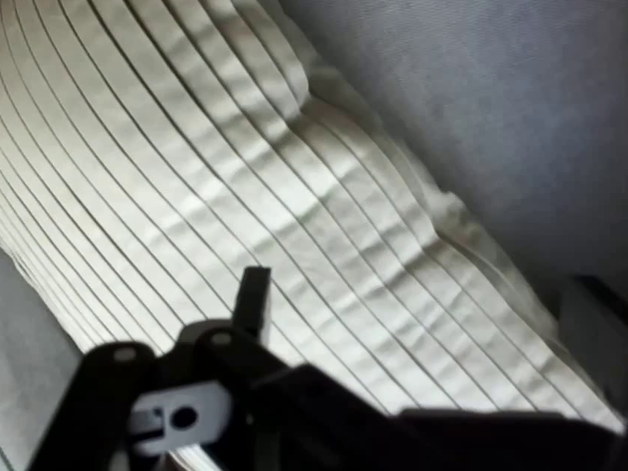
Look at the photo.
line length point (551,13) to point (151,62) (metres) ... 0.201
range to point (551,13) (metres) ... 0.282
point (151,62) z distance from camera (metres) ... 0.243
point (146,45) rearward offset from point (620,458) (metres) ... 0.166
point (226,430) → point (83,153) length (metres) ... 0.191
